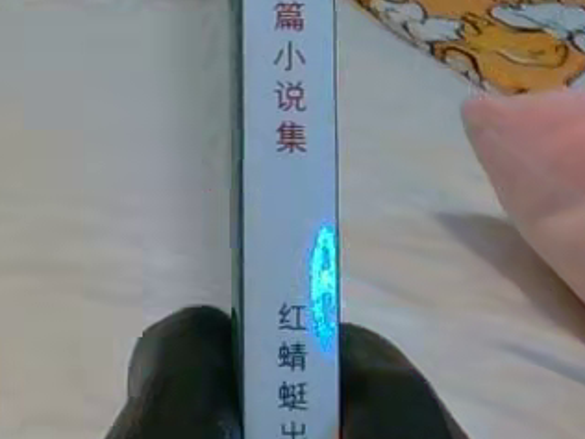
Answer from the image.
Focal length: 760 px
the depth at the surface at (x=393, y=373)? I need it in centimeters. Round it. Return JSON.
Answer:
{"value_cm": 8}
What's the depth to the surface at (x=558, y=125)? I need it in centimeters. Round it. Return JSON.
Answer:
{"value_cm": 47}
Which sits further from the lens, the surface at (x=158, y=271) or the surface at (x=378, y=378)? Return JSON.
Answer:
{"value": "surface at (x=158, y=271)"}
Estimate the distance from the camera to the surface at (x=574, y=273). I need it in centimeters. Round it. Return JSON.
Answer:
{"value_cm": 45}
How far away does the surface at (x=476, y=8) sit from the point where this was shot? I need it in centimeters. Round it. Return JSON.
Answer:
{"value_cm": 108}
what is distance of the surface at (x=535, y=312) to the camera
I need it in centimeters. Round it. Return JSON.
Answer:
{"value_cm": 48}
